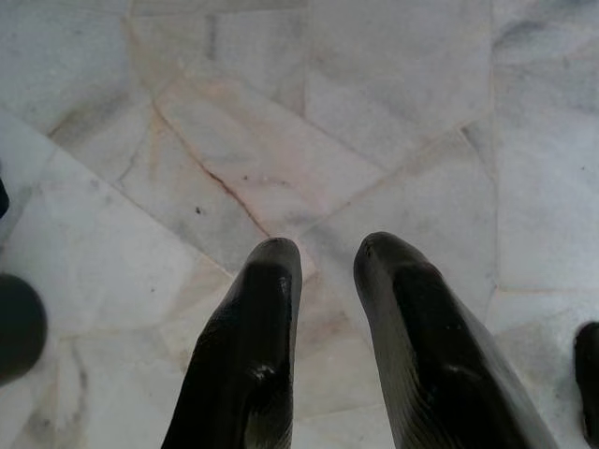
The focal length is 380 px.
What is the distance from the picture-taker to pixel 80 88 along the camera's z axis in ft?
2.82

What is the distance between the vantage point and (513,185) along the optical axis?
2.143ft

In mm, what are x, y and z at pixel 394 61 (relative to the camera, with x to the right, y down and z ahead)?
(175, -306, 705)

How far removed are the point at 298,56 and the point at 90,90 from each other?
48.5 centimetres

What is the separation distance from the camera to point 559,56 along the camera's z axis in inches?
25.73

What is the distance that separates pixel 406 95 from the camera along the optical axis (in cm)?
69.6

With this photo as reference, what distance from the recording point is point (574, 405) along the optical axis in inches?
24.26

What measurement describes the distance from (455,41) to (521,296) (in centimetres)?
47.1

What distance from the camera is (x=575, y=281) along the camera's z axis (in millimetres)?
626

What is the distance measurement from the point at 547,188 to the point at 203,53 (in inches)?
28.47

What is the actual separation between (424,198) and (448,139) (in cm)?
11.5

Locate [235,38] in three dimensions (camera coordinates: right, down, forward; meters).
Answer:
(-0.139, -0.393, 0.795)

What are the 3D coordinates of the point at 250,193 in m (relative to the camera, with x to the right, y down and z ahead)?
(-0.100, -0.062, 0.749)

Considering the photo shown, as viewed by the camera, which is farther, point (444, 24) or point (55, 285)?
point (55, 285)

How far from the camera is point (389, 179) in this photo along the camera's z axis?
693mm

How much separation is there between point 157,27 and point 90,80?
0.20 metres

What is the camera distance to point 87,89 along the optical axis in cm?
85.6

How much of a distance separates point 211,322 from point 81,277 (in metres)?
0.88

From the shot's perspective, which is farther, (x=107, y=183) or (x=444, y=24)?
(x=107, y=183)

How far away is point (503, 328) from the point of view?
2.105 ft
